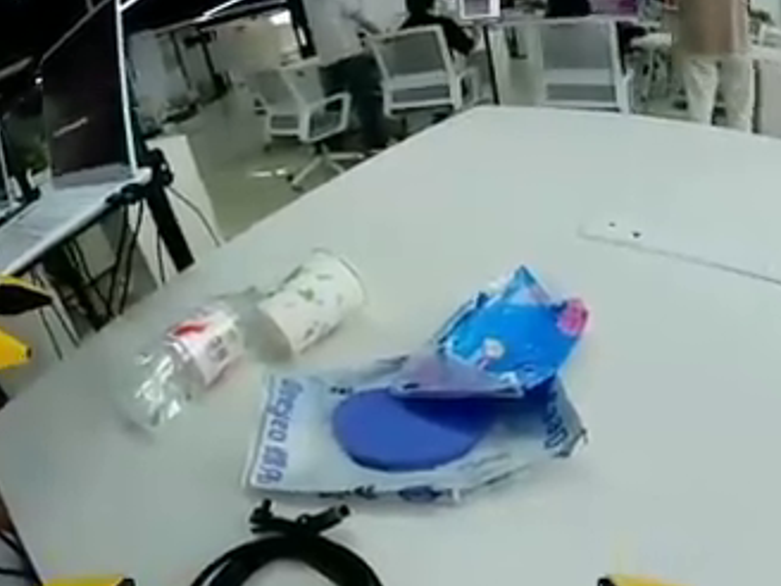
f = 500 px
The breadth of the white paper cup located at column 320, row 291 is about 5.5 centimetres.
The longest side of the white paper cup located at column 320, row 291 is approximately 8.5 centimetres.
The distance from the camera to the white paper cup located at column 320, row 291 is 40.4 centimetres.
